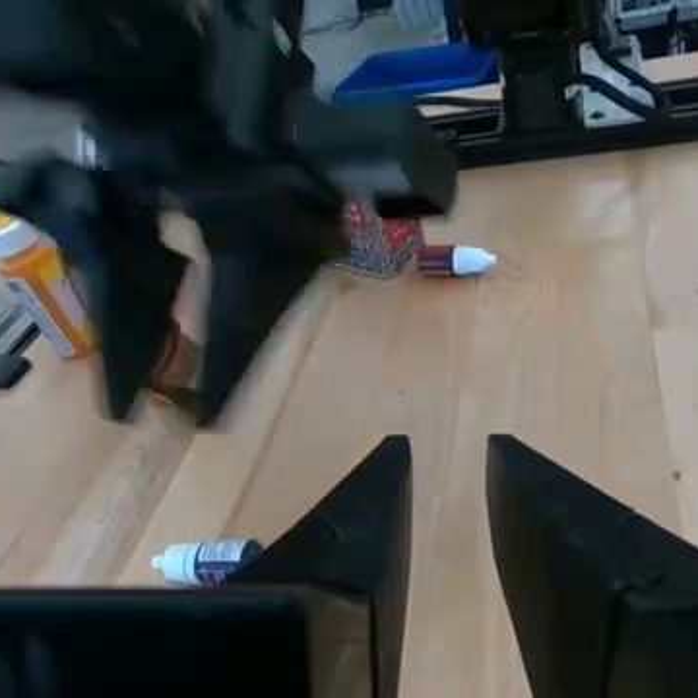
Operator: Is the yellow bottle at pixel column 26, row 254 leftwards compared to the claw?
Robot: yep
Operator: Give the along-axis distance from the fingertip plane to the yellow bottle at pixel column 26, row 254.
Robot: 0.284 m in the pointing direction.
